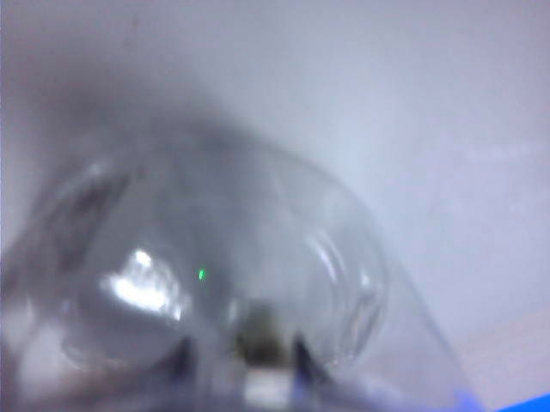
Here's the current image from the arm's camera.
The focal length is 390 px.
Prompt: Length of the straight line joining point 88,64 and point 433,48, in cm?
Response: 6.9 cm

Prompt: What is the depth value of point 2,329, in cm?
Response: 11.1 cm

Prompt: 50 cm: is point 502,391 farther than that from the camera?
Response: no

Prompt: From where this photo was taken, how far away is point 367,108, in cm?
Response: 8.6 cm

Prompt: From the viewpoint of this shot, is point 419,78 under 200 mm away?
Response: yes

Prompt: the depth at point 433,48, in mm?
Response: 81 mm

